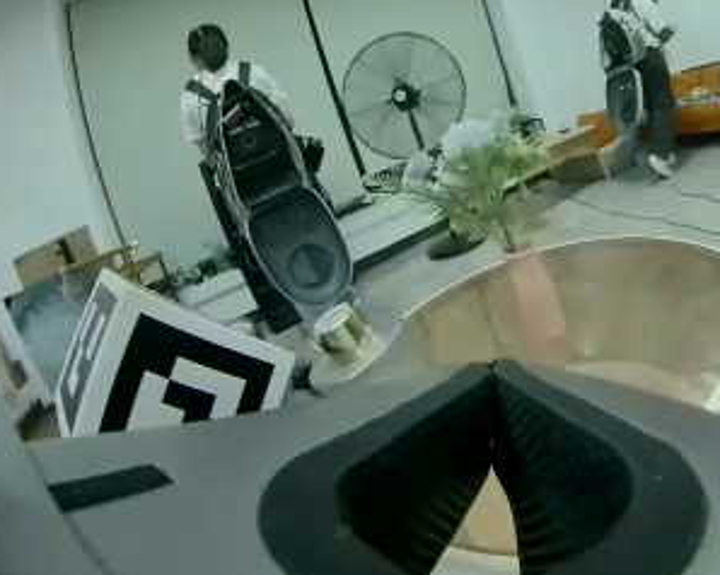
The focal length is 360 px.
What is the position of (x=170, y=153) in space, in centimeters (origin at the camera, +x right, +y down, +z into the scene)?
(-131.5, -81.1, 240.5)

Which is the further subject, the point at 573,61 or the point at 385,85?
the point at 573,61

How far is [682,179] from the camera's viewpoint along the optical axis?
153.9 cm

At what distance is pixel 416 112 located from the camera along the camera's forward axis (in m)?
2.05

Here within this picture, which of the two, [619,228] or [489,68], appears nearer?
[619,228]

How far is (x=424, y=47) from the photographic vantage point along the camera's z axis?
71.71 inches

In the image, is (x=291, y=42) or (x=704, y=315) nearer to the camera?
(x=704, y=315)

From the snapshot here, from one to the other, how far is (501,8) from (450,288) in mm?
3157

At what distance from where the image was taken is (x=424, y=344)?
698mm

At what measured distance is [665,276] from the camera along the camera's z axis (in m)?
0.48

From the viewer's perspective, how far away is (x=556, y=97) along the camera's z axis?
9.062ft

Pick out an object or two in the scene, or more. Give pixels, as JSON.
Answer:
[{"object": "container", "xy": [341, 337]}]

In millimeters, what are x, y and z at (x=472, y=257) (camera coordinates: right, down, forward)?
(636, -159, 2063)

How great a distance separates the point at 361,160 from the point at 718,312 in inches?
102.06

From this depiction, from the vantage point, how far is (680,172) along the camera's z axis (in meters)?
1.64

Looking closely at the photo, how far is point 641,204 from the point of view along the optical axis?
157.4 centimetres

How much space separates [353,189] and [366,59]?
1027 mm

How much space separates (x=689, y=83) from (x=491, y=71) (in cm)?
182.5
